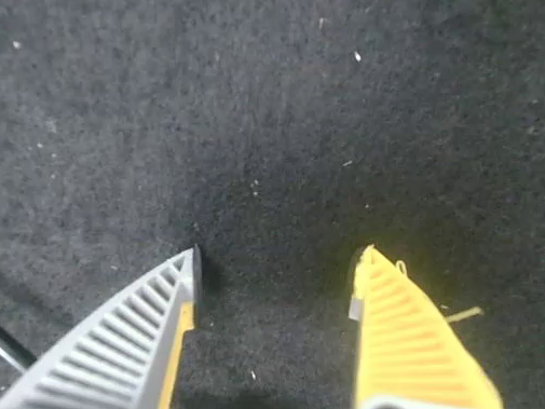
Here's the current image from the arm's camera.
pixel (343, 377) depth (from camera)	0.141 meters
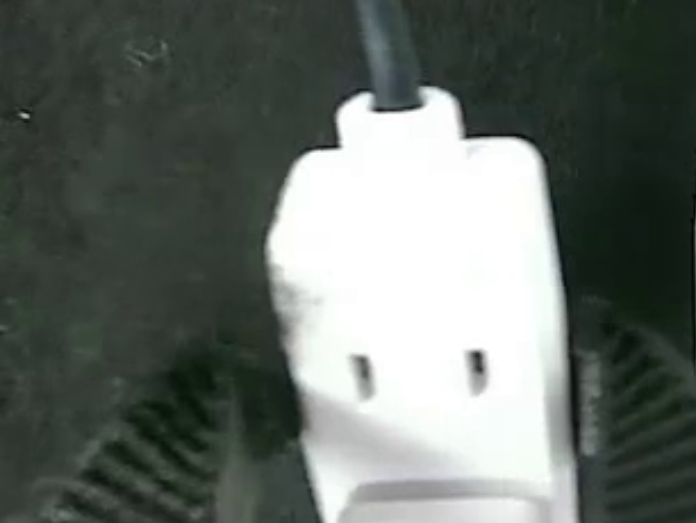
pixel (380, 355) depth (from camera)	0.117 meters
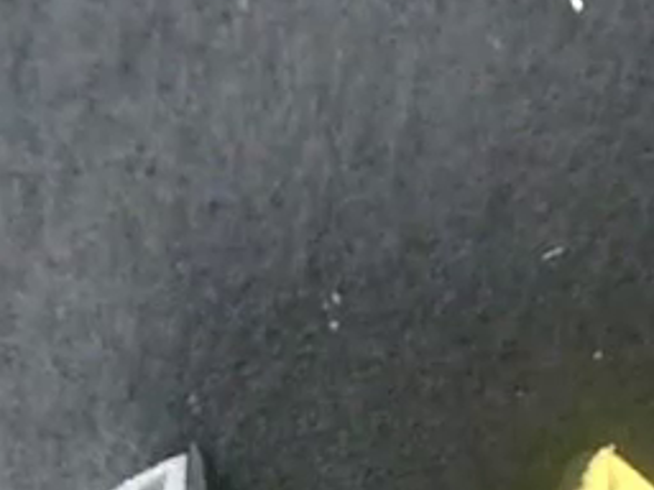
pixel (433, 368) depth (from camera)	0.118 meters
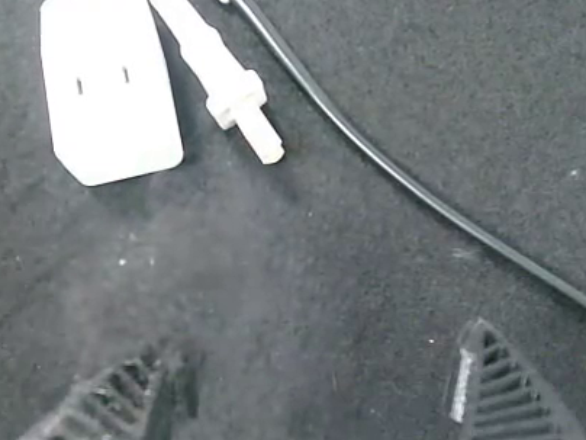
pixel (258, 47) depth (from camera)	0.188 meters
